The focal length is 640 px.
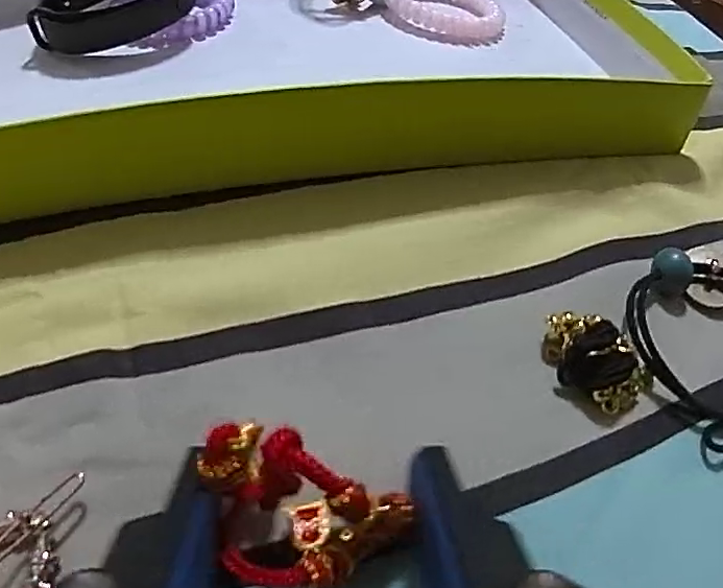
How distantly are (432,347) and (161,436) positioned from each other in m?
0.065

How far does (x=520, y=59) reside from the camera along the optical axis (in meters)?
0.246

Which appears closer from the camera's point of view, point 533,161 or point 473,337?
point 473,337

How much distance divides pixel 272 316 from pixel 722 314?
0.130 metres

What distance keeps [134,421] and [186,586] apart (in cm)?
5.4

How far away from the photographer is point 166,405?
13.1 centimetres

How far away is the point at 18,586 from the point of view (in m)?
0.101

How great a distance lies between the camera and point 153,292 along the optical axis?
150 millimetres

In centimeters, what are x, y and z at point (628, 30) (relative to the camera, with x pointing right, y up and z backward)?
(11.3, 10.9, -23.6)

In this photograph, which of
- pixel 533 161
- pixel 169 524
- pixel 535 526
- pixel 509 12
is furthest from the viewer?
pixel 509 12

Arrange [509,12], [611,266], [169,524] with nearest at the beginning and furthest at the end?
[169,524]
[611,266]
[509,12]

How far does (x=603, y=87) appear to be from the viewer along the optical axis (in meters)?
0.183

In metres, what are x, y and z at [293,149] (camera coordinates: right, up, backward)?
(-0.018, 0.039, -0.170)

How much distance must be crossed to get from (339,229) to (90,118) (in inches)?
2.78

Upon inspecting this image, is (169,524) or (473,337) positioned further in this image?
(473,337)

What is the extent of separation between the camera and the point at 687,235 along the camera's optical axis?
0.622ft

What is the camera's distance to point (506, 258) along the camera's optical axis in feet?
0.563

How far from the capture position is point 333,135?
170 millimetres

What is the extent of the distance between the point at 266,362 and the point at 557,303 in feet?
0.254

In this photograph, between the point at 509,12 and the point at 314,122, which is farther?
the point at 509,12

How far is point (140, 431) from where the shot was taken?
126 millimetres

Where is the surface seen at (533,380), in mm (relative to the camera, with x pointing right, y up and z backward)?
(41, -20, -148)
